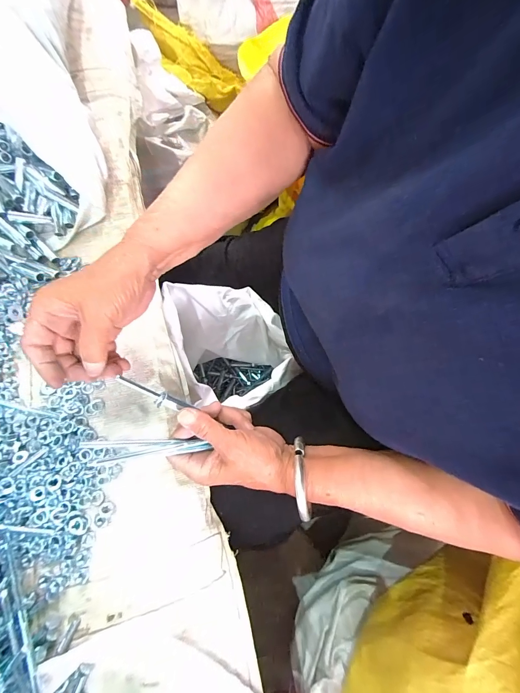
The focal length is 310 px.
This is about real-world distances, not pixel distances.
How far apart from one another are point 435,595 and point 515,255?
39.0 centimetres

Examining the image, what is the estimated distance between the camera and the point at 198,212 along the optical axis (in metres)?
0.28

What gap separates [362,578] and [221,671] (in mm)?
246

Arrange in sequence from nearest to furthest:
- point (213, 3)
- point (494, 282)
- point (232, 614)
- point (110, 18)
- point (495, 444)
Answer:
point (494, 282) < point (495, 444) < point (232, 614) < point (110, 18) < point (213, 3)

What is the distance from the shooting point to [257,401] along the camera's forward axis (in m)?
0.47

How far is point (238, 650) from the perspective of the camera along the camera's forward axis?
0.28 metres

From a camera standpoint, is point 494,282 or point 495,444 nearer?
point 494,282

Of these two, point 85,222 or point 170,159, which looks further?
point 170,159

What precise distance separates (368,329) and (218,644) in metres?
0.31

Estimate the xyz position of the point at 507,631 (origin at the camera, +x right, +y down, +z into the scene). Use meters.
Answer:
(0.220, 0.253, 0.273)

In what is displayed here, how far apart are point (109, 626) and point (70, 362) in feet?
0.80

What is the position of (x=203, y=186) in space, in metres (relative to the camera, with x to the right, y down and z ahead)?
(-0.052, -0.146, 0.281)

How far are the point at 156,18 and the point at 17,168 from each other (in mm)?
553

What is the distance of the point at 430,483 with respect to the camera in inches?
10.69

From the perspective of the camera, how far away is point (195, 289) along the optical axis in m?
0.51

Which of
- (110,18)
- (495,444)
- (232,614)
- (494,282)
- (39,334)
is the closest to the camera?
(494,282)

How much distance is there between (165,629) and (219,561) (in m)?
0.07

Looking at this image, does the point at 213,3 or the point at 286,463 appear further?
the point at 213,3

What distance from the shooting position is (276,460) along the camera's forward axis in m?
0.30

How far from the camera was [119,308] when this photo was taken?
26.2cm

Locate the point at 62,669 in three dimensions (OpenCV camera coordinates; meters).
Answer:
(-0.174, 0.285, 0.271)

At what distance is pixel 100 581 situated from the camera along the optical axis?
294 millimetres

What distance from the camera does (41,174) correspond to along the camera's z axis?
375 mm
